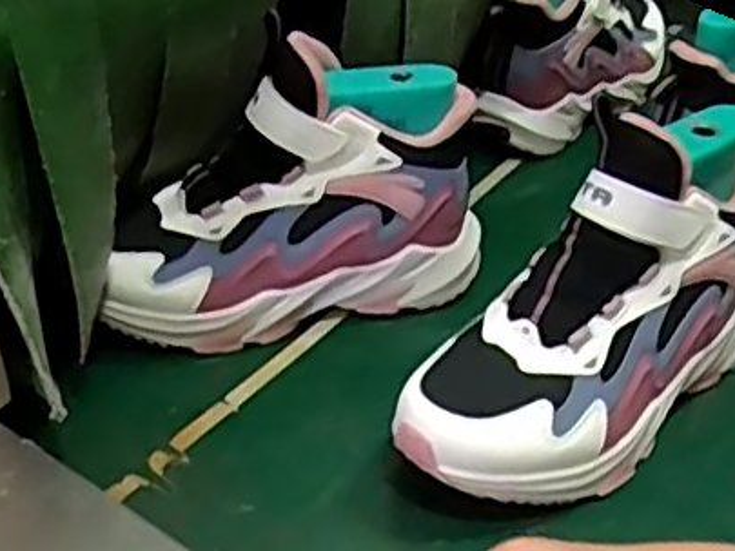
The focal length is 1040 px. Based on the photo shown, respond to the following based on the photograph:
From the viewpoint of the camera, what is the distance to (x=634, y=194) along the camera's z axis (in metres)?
0.51

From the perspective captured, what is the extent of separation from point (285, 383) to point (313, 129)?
0.476 feet

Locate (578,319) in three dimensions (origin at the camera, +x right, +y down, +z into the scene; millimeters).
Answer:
(104, 22, 516)

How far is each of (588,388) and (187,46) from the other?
27.7cm

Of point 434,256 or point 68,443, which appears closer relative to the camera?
point 68,443

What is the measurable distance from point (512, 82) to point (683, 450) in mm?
326

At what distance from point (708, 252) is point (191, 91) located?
0.981 ft

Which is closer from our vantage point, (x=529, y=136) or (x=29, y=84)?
(x=29, y=84)

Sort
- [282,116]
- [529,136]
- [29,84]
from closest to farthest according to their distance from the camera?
[29,84]
[282,116]
[529,136]

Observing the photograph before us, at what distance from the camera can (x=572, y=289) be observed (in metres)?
0.52

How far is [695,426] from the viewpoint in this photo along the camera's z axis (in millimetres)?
569

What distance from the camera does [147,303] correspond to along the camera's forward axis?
1.930ft

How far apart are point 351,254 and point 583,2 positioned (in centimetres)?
31.0

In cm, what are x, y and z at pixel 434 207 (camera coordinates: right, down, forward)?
(4.0, -4.1, 61.9)

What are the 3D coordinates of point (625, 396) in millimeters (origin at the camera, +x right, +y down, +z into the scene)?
(128, 60, 518)

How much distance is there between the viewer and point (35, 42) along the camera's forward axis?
46.3cm

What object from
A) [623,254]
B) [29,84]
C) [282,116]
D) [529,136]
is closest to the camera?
[29,84]

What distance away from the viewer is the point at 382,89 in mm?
591

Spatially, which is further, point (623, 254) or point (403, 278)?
point (403, 278)

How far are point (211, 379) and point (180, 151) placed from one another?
146 mm

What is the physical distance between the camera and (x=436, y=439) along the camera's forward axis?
0.48 meters

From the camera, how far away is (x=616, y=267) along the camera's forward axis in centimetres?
51.7

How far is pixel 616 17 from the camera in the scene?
32.82 inches
